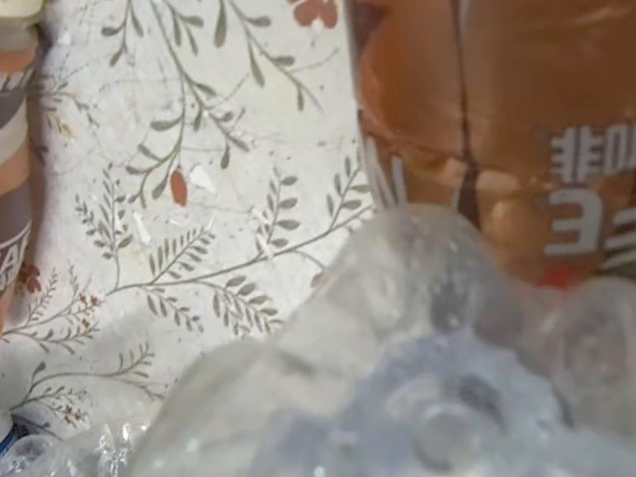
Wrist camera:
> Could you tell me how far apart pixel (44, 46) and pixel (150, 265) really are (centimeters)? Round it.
7 centimeters
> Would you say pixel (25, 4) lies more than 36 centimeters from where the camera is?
No
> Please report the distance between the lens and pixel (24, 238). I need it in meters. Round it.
0.25 meters
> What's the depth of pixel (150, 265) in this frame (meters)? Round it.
0.23 meters
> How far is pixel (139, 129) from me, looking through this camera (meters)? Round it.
0.21 meters
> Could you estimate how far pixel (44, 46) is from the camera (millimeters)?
229 millimeters
